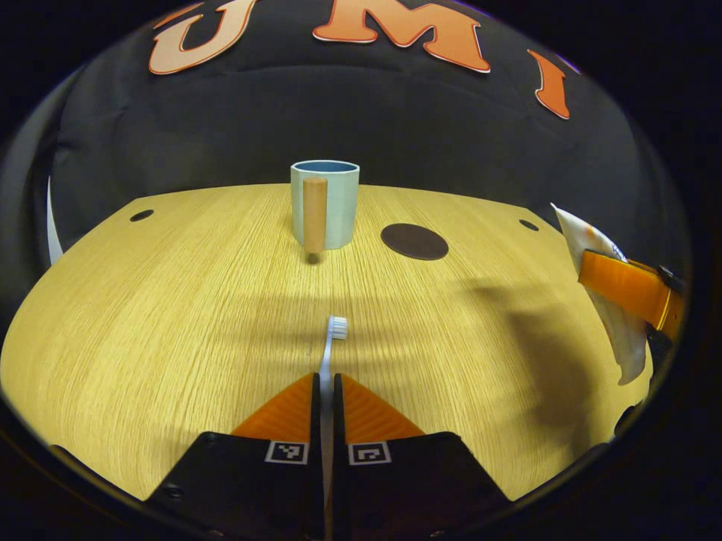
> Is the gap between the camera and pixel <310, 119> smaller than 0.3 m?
No.
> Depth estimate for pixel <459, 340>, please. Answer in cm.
Approx. 21.0 cm.
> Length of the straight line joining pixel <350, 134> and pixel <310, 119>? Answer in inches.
Approx. 3.6 in.
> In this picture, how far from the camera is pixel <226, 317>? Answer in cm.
Approx. 19.7 cm.
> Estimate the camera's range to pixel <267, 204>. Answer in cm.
Approx. 42.4 cm.
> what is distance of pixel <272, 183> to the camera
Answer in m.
Approx. 0.505 m.
